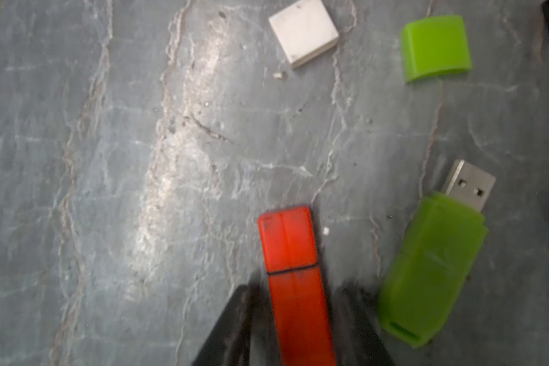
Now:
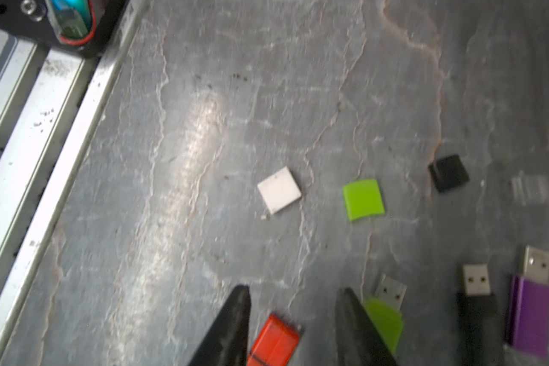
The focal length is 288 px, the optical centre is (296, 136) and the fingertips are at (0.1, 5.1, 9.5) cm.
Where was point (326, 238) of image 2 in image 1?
[371, 110]
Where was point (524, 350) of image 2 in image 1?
out of view
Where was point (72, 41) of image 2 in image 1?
out of view
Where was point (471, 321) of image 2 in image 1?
out of view
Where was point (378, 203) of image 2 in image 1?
[463, 53]
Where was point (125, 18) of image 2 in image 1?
out of view
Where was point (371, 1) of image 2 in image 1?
out of view
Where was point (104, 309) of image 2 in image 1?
[51, 193]
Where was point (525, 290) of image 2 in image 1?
out of view
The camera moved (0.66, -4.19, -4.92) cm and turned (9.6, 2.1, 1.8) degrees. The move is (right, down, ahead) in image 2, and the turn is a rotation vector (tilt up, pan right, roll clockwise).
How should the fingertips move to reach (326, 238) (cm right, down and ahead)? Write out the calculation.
In image 1: (371, 110)
Lens distortion: small, but non-square pixels can throw off triangulation
Depth by eye ≈ 14.8 cm
Right of the camera ≈ 1.5 cm
Down from the camera ≈ 4.9 cm
From the fingertips = (right, down, depth) - fingertips = (1.5, 4.9, 14.8) - (0.1, 5.1, 9.5) = (1.4, -0.2, 5.3) cm
If I closed now, would that point be between the fingertips? no
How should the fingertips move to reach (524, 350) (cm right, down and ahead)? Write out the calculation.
In image 1: out of view, so can't triangulate
Depth by eye ≈ 13.4 cm
Right of the camera ≈ 10.7 cm
Down from the camera ≈ 9.3 cm
From the fingertips = (right, down, depth) - fingertips = (10.7, 9.3, 13.4) - (0.1, 5.1, 9.5) = (10.6, 4.2, 3.9) cm
If I closed now, would that point be between the fingertips? no
